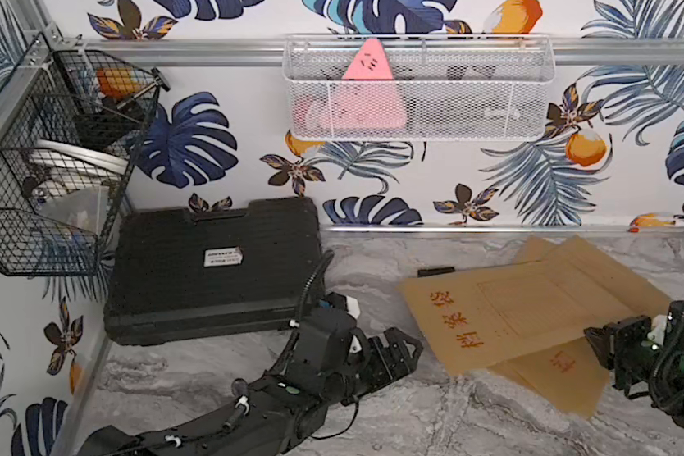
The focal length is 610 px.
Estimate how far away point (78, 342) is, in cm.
108.0
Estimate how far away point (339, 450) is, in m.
0.947
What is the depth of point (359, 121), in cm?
91.8
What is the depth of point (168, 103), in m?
1.054
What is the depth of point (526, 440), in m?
0.961
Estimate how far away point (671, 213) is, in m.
1.264
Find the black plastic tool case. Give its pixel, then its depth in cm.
(171, 268), 114.5 cm
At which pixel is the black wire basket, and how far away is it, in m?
(29, 187), 0.858 m
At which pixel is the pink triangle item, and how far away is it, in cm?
(368, 98), 90.7 cm
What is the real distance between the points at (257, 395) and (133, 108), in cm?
56.8
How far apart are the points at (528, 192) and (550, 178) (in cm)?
5.1
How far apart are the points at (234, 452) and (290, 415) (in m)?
0.085
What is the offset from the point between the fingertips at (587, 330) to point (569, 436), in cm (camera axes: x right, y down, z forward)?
-3.0, 16.8, -0.5
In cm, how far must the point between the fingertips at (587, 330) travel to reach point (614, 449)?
18.8
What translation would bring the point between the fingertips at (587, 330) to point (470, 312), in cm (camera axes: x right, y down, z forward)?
-17.9, -2.6, 5.4
